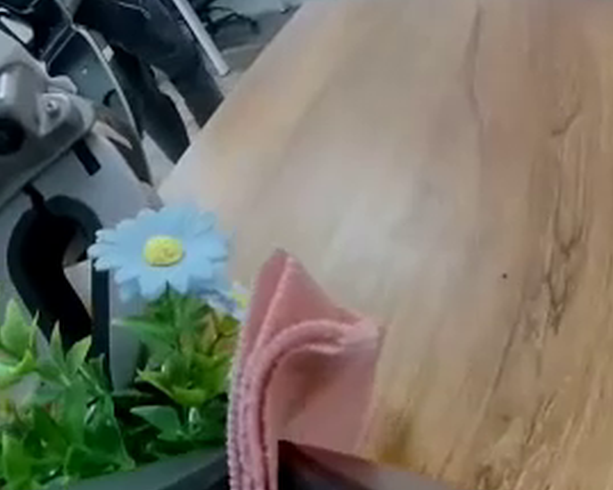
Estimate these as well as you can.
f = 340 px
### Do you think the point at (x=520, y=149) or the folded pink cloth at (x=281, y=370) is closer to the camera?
The folded pink cloth at (x=281, y=370).

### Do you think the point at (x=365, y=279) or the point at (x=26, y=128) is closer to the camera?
The point at (x=26, y=128).

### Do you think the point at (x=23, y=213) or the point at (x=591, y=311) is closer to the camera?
The point at (x=23, y=213).

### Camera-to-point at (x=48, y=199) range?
12.9 cm.

